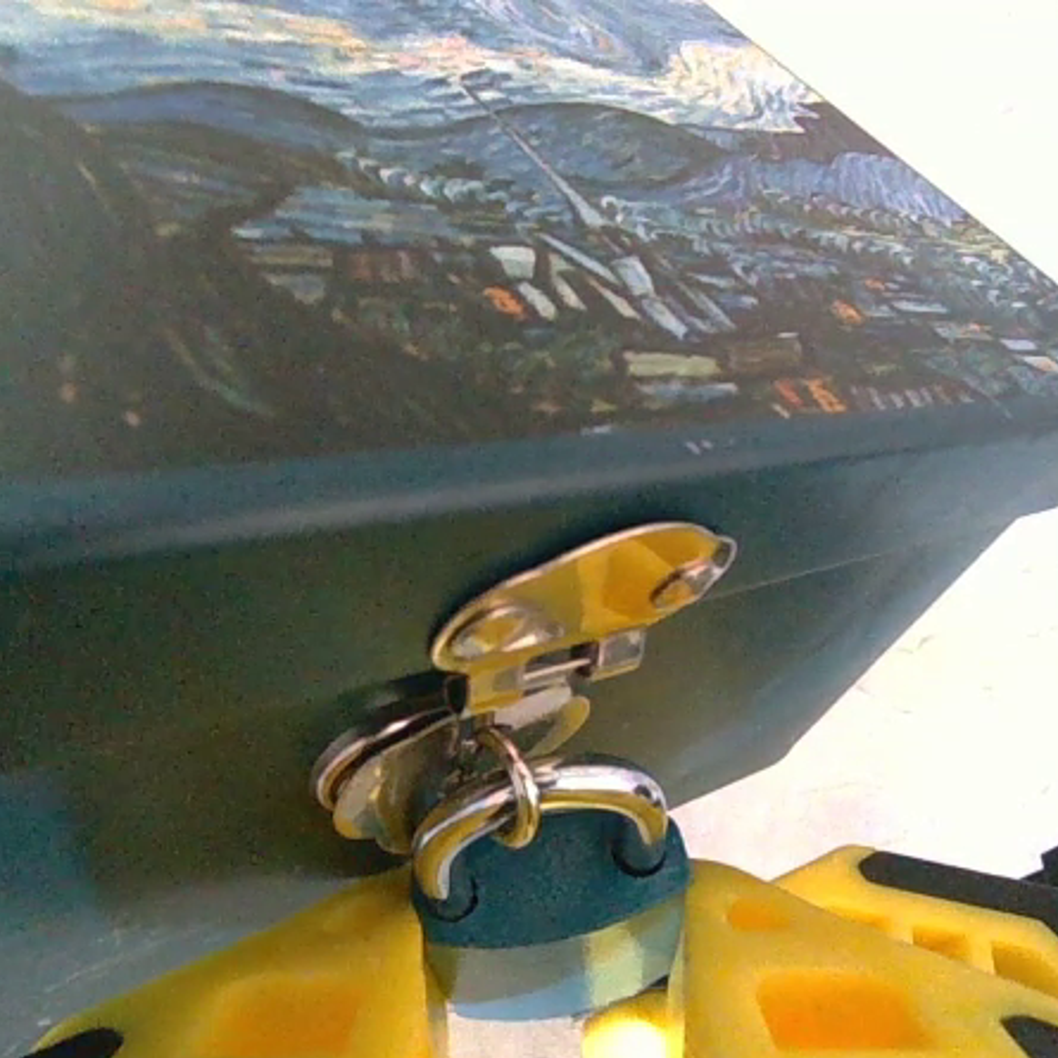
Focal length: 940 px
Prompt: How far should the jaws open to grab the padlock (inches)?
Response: 0.9 inches

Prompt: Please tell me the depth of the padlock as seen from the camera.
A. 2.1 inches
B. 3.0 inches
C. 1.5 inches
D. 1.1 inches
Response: B.

